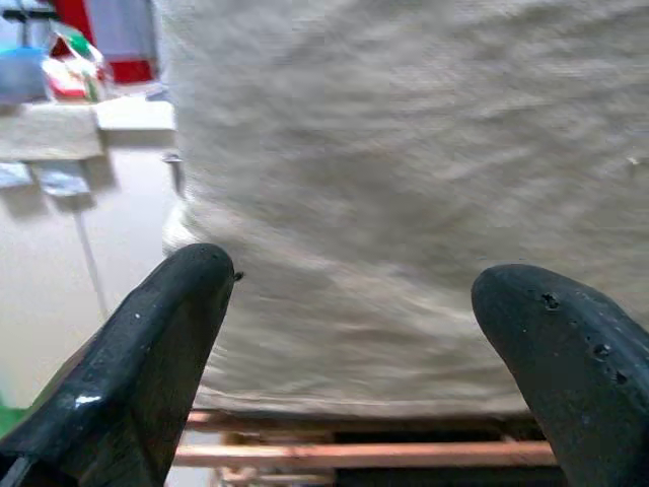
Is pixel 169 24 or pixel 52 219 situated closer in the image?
pixel 169 24

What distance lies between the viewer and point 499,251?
231 millimetres

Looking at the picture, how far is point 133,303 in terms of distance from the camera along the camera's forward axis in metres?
0.068

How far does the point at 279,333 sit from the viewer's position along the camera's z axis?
25.9 cm

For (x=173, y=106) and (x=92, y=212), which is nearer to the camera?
(x=173, y=106)

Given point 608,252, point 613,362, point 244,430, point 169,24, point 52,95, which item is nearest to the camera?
point 613,362

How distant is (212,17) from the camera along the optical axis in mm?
188

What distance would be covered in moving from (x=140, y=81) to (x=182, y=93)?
787mm

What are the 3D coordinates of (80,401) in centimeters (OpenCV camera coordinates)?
(-3.1, 2.1, 5.3)

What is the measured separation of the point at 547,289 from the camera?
0.076 metres

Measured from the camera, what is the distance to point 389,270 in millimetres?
237

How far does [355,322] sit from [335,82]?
0.138 meters

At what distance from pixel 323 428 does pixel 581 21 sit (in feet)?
0.948

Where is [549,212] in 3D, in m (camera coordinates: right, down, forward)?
(0.121, -0.014, 0.221)

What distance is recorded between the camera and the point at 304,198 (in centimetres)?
22.0

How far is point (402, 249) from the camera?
0.757ft

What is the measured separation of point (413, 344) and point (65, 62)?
67.7 centimetres

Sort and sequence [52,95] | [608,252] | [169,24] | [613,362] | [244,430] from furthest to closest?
1. [52,95]
2. [244,430]
3. [608,252]
4. [169,24]
5. [613,362]

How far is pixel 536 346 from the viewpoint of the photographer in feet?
0.257

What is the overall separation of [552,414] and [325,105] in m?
0.162

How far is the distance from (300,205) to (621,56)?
0.165m

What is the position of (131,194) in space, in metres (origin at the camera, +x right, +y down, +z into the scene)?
(-0.334, -0.076, 0.708)

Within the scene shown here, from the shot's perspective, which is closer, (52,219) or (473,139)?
(473,139)
